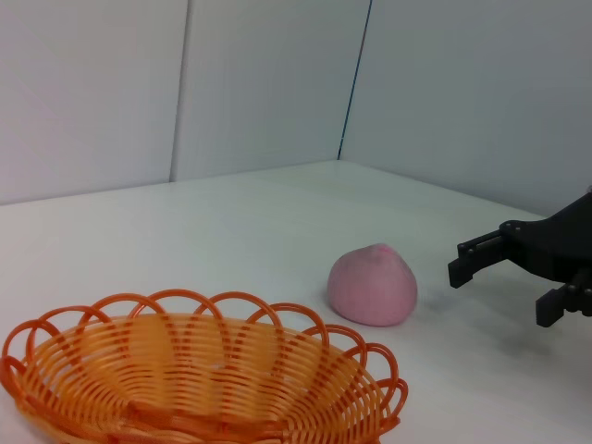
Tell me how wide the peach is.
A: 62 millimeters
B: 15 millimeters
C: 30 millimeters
A

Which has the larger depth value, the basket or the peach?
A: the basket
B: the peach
B

